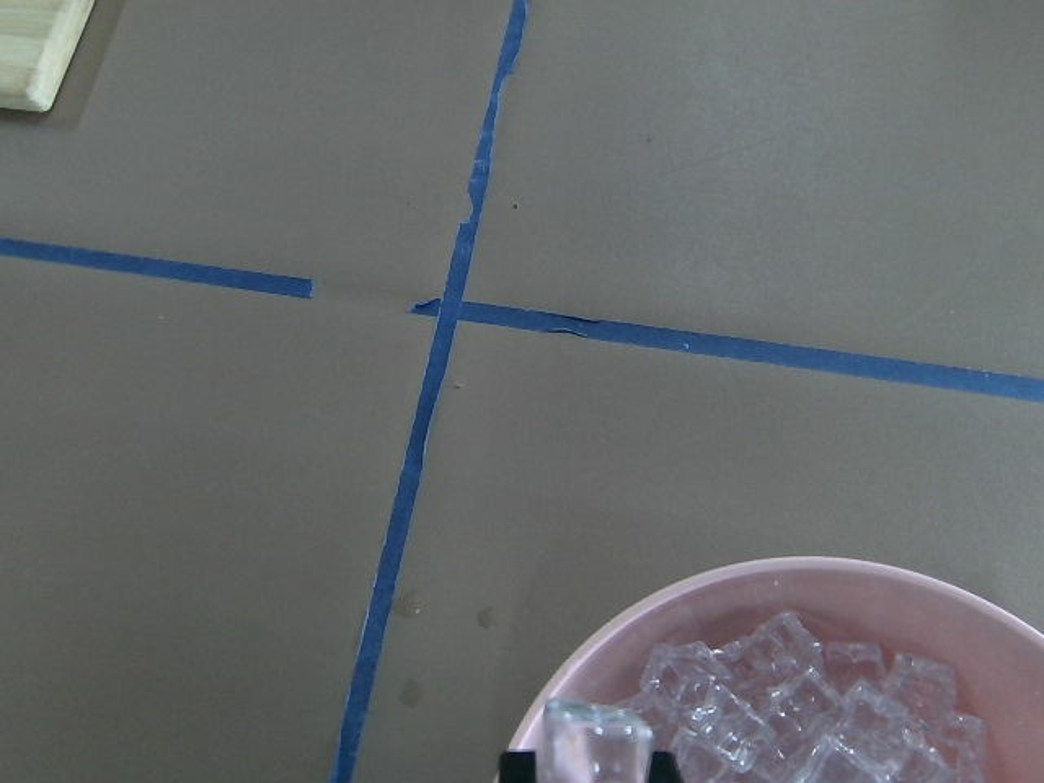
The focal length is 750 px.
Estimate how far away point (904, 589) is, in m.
0.226
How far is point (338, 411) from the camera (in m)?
0.361
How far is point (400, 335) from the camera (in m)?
0.367
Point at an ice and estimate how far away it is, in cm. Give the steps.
Location: (596, 743)
Endpoints: (544, 741), (651, 741)
Size in the image = 651 - 544 = 107 px
Real size ~ 2.4 cm
Depth = focal length * real size / size in the image = 750 * 2.4 / 107 = 16.8 cm
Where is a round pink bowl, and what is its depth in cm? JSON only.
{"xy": [845, 599], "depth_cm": 24.8}
